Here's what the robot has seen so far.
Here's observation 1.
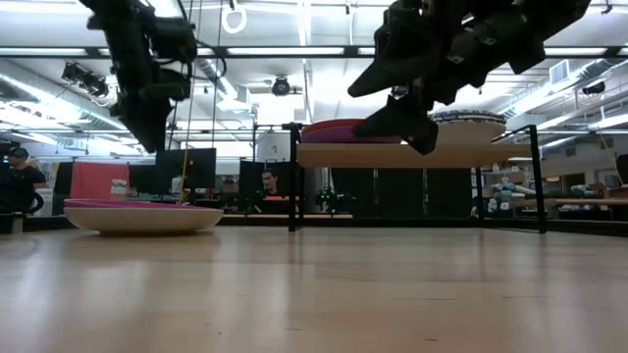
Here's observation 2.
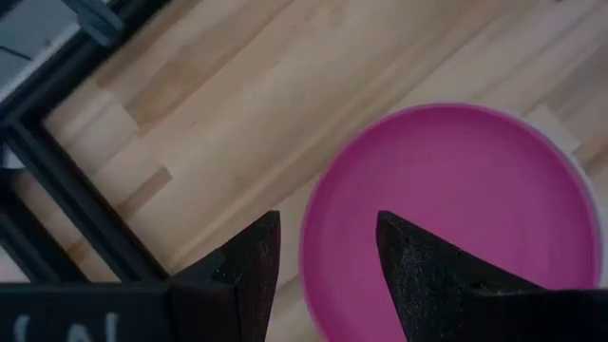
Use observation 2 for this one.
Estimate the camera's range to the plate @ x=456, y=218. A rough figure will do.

0.23 m

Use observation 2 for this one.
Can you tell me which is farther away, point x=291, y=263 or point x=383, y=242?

point x=291, y=263

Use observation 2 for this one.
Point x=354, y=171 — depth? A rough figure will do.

0.22 m

